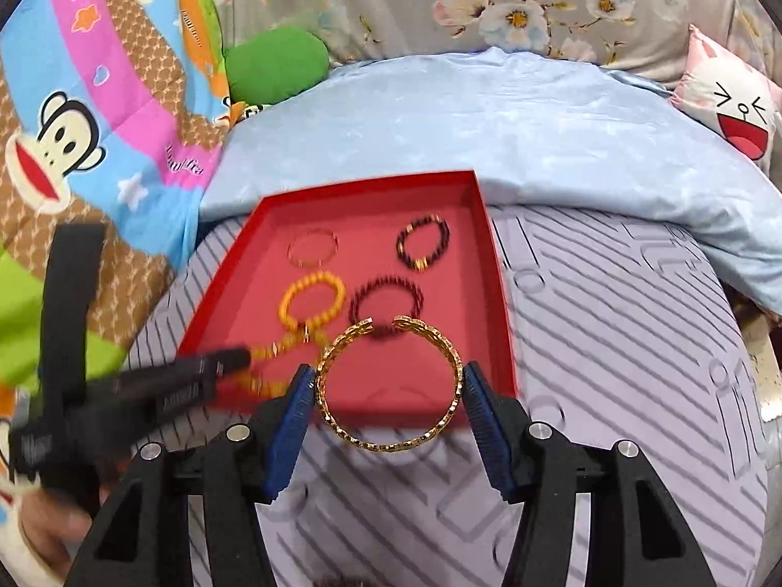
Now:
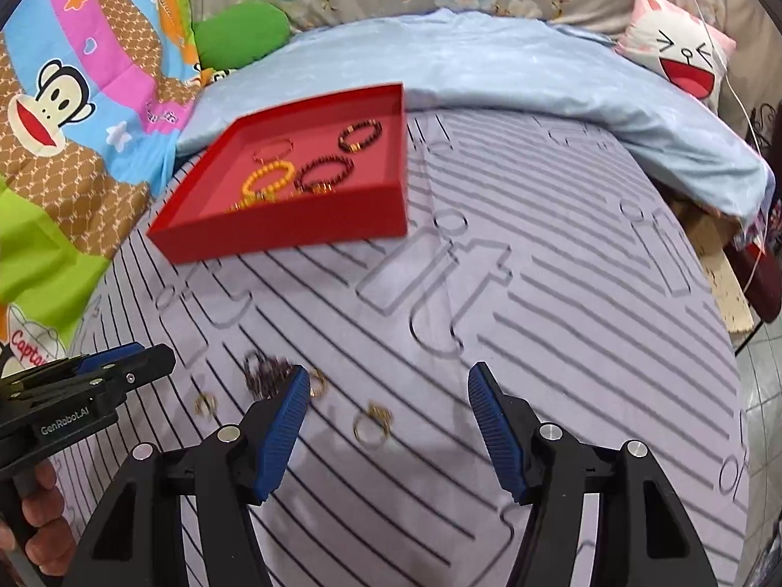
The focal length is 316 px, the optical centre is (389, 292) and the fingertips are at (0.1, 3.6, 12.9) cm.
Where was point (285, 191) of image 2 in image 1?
[336, 327]
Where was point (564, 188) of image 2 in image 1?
[662, 354]
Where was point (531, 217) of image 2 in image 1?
[629, 406]
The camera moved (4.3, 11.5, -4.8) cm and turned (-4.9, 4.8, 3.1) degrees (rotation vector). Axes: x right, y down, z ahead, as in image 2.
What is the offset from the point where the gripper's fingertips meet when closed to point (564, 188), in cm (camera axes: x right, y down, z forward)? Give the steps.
Same point in image 1: (662, 354)
Lens distortion: too large to triangulate
Depth ≈ 24.6 cm
Right of the camera ≈ 16.1 cm
Down from the camera ≈ -9.5 cm
From the fingertips = (right, down, depth) − fingertips = (16.1, -9.5, 24.6) − (0.1, 3.6, 12.9) = (16.0, -13.1, 11.7) cm
Between the fingers? no
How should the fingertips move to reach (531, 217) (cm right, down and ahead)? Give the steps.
Same point in image 1: (629, 406)
Lens distortion: too large to triangulate
Depth ≈ 23.0 cm
Right of the camera ≈ 11.4 cm
Down from the camera ≈ -6.0 cm
From the fingertips = (right, down, depth) − fingertips = (11.4, -6.0, 23.0) − (0.1, 3.6, 12.9) = (11.3, -9.6, 10.1) cm
Between the fingers? no
